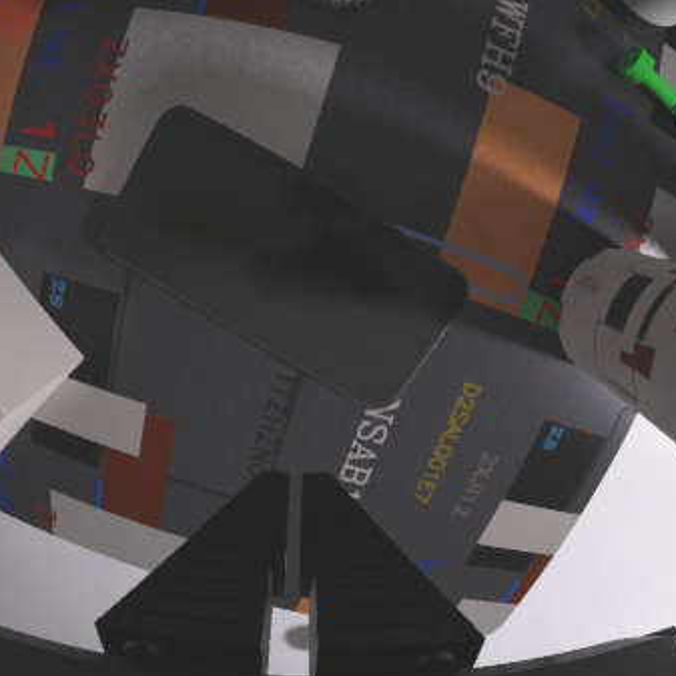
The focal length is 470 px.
Give the straight-line distance between the bolt and the tool tip. I need it in cm. Round it. Tell me briefly. Answer: Something like 24 cm.
how much further forward from fingertips to point x=668, y=171
I need it in cm. Round it. Tell me briefly. Answer: 11 cm in the pointing direction.
How far must the end effector travel sideways and vertically to aim directly at point x=668, y=171 in cm? Round it. Tell me briefly. Answer: Slide 19 cm right and 10 cm up.
